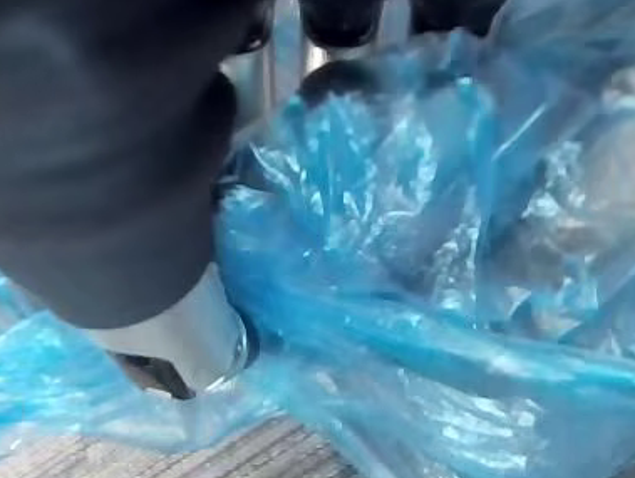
- Given the surface at 444,240 and the surface at 141,254, return the one closer to the camera.
- the surface at 141,254
- Calculate the distance from the surface at 444,240 to the surface at 15,302. A rough figure will do.
- ~0.11 m
- Which is at a greater distance from the camera, the surface at 15,302 or the surface at 278,175?
- the surface at 15,302
